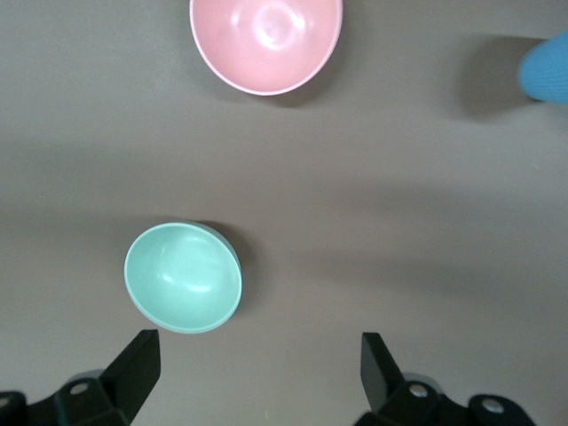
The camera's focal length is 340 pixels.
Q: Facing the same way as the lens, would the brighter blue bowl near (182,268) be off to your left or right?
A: left
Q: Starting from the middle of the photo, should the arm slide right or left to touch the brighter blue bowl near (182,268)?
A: left
